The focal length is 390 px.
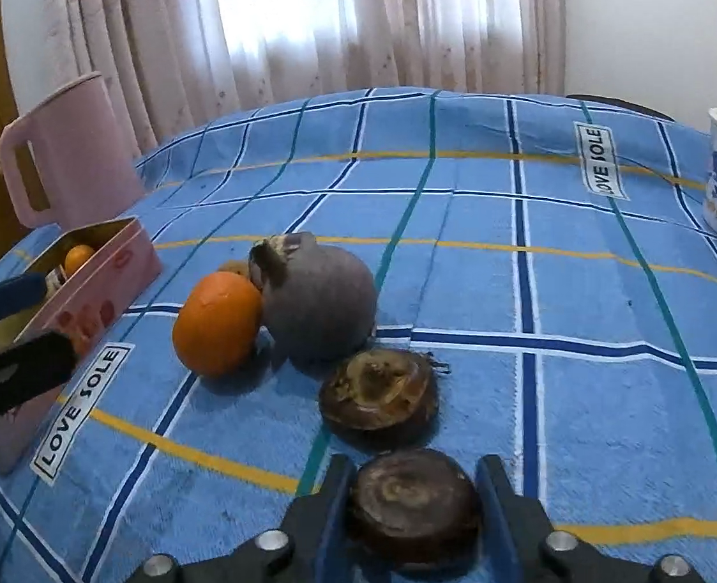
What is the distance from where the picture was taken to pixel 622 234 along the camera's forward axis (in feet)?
0.704

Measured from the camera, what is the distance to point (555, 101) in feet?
1.059

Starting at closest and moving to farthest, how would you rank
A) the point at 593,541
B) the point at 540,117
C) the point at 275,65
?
the point at 593,541, the point at 540,117, the point at 275,65

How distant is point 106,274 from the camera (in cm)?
23.0

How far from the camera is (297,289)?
148 millimetres

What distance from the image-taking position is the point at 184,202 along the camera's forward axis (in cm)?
40.2

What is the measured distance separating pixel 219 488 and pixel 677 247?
293 millimetres

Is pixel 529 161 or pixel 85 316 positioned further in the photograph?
pixel 529 161

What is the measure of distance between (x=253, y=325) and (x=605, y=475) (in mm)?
147

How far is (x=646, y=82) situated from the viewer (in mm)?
1568

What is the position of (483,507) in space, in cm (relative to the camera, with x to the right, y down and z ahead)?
(3.3, 5.7, 9.0)

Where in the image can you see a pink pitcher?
(67, 147)

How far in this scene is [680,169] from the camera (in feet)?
0.851

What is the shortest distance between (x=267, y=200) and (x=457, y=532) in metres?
0.311

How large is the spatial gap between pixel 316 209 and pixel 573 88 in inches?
96.31

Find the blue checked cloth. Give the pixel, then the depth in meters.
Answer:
(631, 321), 0.149 meters

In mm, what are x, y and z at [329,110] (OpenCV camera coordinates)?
(-37, -205, 410)

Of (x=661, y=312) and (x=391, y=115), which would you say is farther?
(x=391, y=115)

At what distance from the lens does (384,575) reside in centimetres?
9.1
